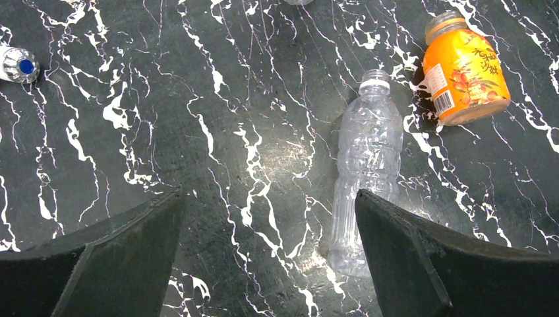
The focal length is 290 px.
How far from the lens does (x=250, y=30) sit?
34.8cm

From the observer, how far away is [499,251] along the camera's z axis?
70mm

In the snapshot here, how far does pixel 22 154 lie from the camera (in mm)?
324

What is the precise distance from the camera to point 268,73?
0.340 metres

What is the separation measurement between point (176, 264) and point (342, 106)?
0.257m

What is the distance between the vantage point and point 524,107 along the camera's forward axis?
0.336 meters

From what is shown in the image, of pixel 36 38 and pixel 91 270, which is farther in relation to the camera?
pixel 36 38

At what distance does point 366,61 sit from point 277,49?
0.357 ft

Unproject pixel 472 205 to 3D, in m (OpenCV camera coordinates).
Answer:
(0.225, 0.049, 0.319)

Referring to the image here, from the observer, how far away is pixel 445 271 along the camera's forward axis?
72 mm

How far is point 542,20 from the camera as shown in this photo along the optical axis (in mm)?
353

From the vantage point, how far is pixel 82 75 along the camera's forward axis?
0.338 metres

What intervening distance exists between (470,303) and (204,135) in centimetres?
30.0

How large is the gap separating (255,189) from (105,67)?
0.233 m

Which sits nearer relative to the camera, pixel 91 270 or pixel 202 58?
pixel 91 270

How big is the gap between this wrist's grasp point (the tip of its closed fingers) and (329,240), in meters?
0.161

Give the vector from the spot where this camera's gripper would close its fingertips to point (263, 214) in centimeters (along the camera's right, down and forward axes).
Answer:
(-1.0, 4.2, 16.7)

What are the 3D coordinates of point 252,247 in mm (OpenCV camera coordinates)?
(-24, 94, 311)

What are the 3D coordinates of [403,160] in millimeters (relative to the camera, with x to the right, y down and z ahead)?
(148, -1, 327)

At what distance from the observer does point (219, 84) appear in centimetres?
33.8

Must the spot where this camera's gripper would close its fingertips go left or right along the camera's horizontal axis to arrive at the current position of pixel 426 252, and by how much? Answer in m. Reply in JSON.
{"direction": "right", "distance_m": 0.046}

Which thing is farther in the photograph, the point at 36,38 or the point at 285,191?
the point at 36,38

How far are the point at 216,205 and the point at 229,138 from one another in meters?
0.077

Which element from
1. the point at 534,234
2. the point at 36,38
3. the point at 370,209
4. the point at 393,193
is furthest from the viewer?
the point at 36,38

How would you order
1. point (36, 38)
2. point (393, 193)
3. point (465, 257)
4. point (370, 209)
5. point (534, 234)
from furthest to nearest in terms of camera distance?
point (36, 38) → point (534, 234) → point (393, 193) → point (370, 209) → point (465, 257)

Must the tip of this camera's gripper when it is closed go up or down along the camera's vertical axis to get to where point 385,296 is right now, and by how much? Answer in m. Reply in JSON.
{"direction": "down", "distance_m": 0.036}

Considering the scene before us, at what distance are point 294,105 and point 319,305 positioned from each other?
0.728 ft
